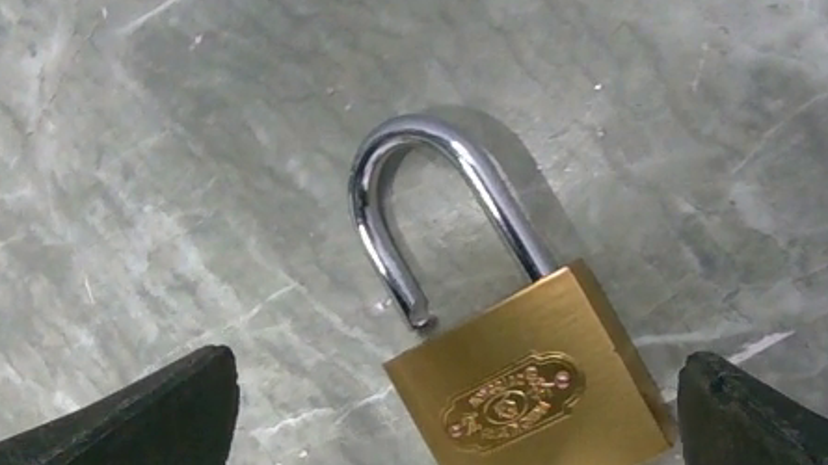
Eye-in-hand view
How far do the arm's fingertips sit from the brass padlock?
I'd put it at 1.4 cm.
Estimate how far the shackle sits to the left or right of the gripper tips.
Should be 0.9 cm left.
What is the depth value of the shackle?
It's about 16.8 cm away.
